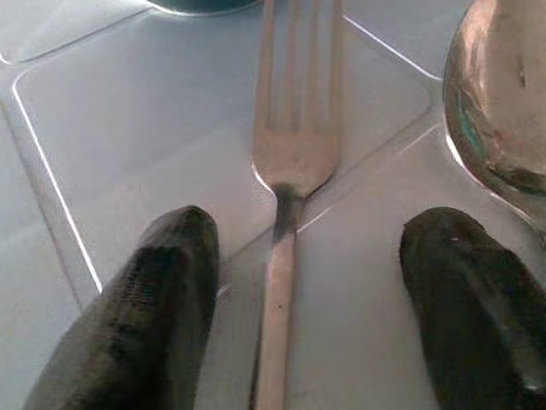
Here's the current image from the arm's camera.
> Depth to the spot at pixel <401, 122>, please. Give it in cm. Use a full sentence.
The camera is separated from the spot at pixel <401, 122> by 13.0 centimeters.
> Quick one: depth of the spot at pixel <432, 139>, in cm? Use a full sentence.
From the lens, the spot at pixel <432, 139> is about 12.6 centimeters away.
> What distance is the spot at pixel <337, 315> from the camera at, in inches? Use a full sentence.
The spot at pixel <337, 315> has a depth from the camera of 3.9 inches.
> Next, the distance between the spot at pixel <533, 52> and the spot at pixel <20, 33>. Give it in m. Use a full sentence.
The segment joining the spot at pixel <533, 52> and the spot at pixel <20, 33> has a length of 0.163 meters.
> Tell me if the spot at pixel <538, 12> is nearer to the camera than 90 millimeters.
no
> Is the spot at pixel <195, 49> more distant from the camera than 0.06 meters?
yes
